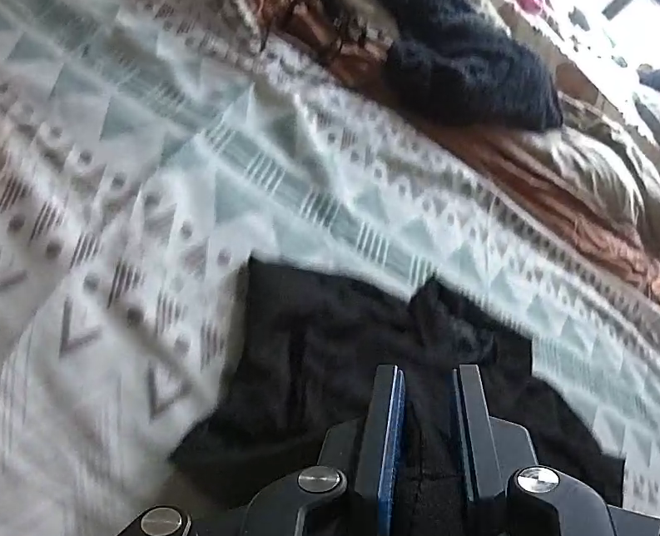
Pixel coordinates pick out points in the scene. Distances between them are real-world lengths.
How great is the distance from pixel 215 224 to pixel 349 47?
555 mm

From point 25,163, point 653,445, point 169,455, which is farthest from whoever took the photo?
point 653,445

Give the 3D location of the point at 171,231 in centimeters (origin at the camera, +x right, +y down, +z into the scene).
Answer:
(-15.8, -3.4, 49.0)

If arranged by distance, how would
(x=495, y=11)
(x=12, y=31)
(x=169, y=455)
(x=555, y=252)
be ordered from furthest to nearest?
(x=495, y=11)
(x=555, y=252)
(x=12, y=31)
(x=169, y=455)

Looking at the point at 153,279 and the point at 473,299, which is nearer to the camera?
the point at 153,279

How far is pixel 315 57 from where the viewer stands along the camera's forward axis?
0.882m

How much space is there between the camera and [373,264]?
643 millimetres

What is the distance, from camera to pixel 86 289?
0.394 metres

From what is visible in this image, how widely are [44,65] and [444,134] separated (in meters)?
0.723

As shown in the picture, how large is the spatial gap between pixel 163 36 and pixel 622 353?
0.986 m

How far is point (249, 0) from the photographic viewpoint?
822 millimetres

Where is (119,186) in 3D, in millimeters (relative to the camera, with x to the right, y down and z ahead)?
(-217, -79, 486)

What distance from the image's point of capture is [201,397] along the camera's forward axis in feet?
1.317

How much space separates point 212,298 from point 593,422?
23.41 inches

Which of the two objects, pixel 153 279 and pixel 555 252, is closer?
pixel 153 279

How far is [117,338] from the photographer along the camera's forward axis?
39.0 centimetres

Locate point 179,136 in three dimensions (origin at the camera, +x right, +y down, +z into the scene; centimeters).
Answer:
(-18.2, -15.2, 57.5)

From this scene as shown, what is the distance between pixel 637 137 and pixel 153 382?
187.8cm

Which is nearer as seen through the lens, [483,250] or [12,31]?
[12,31]

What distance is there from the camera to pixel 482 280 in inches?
29.75

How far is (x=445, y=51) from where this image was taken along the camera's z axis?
1022mm

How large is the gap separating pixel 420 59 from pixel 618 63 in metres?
1.629

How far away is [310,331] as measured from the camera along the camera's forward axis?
0.485 m
